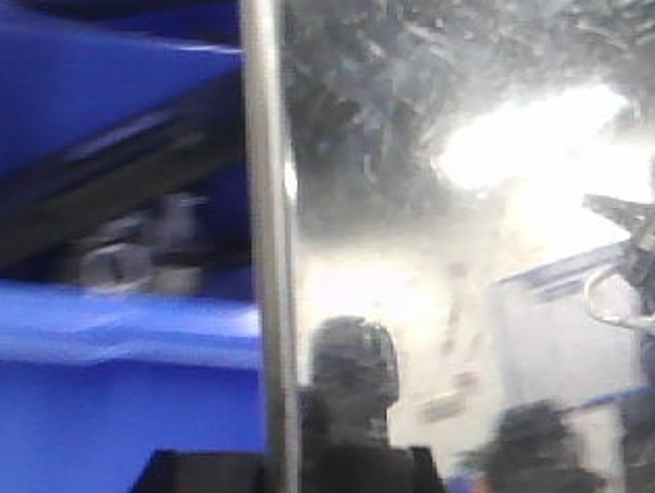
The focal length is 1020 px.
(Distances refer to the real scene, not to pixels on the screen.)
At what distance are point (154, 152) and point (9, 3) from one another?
32.4cm

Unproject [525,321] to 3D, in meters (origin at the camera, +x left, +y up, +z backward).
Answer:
(-0.028, -0.011, -0.151)

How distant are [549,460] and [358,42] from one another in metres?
0.066

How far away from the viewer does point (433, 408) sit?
141 millimetres

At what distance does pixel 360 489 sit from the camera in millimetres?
101

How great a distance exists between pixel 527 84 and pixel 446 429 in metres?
0.050

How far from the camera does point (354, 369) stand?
13.5 centimetres

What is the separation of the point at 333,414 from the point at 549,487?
1.51 inches

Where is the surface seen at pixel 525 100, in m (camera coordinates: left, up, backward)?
(-0.028, 0.021, -0.148)

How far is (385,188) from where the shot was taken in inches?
5.48

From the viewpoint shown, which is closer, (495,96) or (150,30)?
(495,96)

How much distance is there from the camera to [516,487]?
0.493ft

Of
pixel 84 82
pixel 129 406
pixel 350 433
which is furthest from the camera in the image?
pixel 84 82

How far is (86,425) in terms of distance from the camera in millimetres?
391

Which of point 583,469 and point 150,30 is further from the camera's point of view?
point 150,30

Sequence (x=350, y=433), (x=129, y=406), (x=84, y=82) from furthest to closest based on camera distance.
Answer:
(x=84, y=82)
(x=129, y=406)
(x=350, y=433)

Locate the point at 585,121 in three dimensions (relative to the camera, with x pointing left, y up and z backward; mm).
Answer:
(-37, 18, -150)

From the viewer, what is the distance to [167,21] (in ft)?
2.865

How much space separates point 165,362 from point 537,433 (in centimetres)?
23.5

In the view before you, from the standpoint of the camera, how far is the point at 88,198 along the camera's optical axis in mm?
583

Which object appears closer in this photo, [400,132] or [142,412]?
[400,132]

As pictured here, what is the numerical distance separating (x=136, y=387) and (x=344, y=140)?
0.869 ft

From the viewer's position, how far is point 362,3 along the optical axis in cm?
13.7
